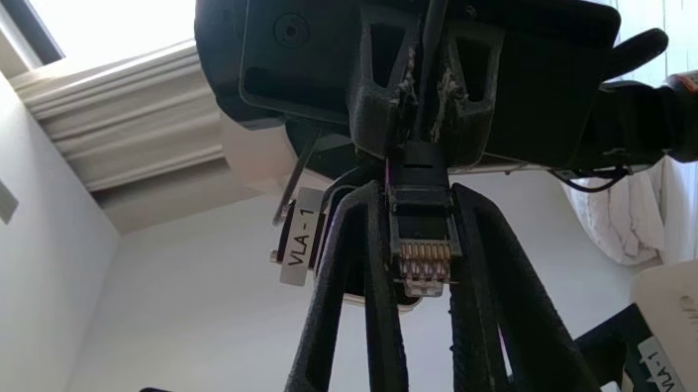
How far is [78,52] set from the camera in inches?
108.54

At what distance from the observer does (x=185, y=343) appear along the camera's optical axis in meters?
2.39

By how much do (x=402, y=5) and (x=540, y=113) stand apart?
52 millimetres

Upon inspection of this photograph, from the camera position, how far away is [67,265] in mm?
2623

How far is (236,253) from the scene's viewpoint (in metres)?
2.71

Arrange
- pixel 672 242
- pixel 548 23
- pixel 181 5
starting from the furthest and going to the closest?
pixel 181 5 > pixel 672 242 > pixel 548 23

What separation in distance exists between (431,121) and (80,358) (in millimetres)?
2660

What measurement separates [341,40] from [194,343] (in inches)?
92.10

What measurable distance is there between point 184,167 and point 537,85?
2.84 metres

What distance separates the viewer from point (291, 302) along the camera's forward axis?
240.6 cm

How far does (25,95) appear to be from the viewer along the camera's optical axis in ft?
8.73

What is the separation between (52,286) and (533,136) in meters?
2.62

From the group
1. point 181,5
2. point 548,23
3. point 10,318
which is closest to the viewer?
point 548,23

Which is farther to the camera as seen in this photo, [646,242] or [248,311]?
[248,311]

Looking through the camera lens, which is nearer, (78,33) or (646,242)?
(646,242)

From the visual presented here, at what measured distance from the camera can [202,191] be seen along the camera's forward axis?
9.768 feet

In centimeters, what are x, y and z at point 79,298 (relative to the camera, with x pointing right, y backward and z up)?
(-110.1, -263.3, -42.2)

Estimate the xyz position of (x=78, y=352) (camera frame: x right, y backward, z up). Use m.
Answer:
(-1.062, -2.516, -0.619)

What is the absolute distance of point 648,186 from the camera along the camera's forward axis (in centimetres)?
190.5

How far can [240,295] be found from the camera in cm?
250.4

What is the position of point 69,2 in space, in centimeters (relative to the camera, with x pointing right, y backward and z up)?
(-112.7, -265.1, 78.1)

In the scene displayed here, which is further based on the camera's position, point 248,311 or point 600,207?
point 248,311

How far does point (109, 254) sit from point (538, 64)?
299.2cm
